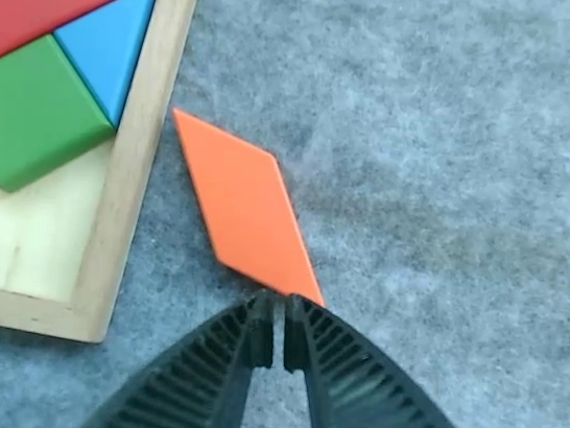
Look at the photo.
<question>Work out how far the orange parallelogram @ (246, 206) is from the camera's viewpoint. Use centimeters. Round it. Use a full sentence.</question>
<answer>The distance between the lens and the orange parallelogram @ (246, 206) is 14cm.</answer>
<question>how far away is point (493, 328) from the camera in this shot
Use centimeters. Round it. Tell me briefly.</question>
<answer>In camera coordinates, point (493, 328) has a depth of 14cm.</answer>
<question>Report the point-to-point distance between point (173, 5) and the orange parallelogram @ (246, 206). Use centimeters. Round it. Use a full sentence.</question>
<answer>The straight-line distance between point (173, 5) and the orange parallelogram @ (246, 206) is 7cm.</answer>
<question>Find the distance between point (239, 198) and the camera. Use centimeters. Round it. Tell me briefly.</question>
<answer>The camera depth at point (239, 198) is 14cm.</answer>
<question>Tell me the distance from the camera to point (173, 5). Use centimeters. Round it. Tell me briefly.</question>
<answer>In camera coordinates, point (173, 5) has a depth of 15cm.</answer>
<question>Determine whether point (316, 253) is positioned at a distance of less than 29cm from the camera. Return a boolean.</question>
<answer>True</answer>
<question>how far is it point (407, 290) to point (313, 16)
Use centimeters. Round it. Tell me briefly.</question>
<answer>The estimated distance from point (313, 16) to point (407, 290) is 10cm.</answer>
